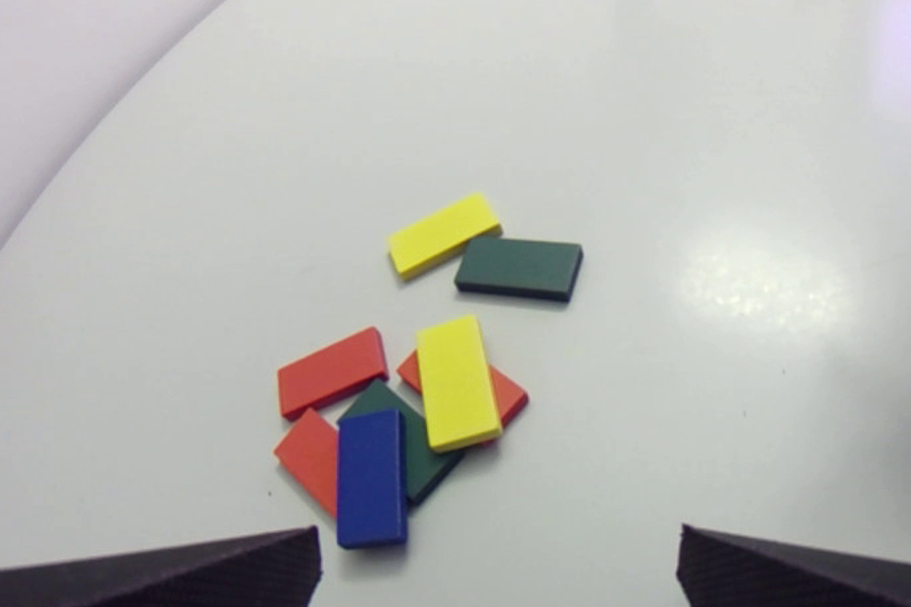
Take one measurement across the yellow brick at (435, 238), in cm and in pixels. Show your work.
Actual size ≈ 4.2 cm
Edges: (392, 260), (492, 210)
Size in pixels = √((492 - 392)² + (260 - 210)²) = 112 px
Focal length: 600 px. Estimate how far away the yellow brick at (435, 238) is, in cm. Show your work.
Distance = focal length · actual size / size in pixels = 600 · 4.2 / 112 = 22.5 cm
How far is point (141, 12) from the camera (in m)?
0.460
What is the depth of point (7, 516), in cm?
23.8
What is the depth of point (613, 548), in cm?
15.7
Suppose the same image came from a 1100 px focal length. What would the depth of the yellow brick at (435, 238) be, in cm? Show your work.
Distance = focal length · actual size / size in pixels = 1100 · 4.2 / 112 = 41.2 cm
